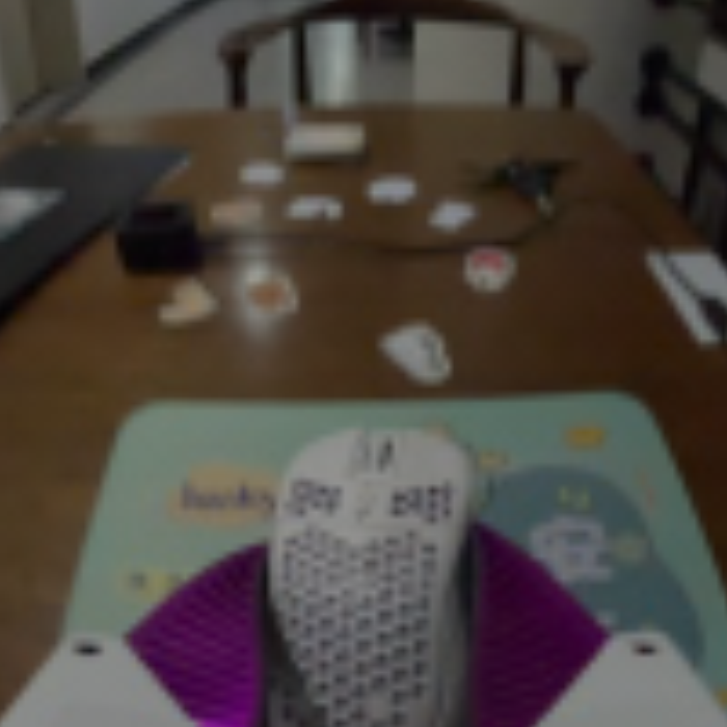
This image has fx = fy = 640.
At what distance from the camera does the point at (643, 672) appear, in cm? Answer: 9.3 cm
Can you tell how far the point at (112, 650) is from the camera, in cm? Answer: 10.0 cm
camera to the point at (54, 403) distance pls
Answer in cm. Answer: 31.5 cm
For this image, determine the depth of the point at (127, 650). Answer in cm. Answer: 10.1 cm
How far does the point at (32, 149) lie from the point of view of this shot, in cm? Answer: 58.3 cm
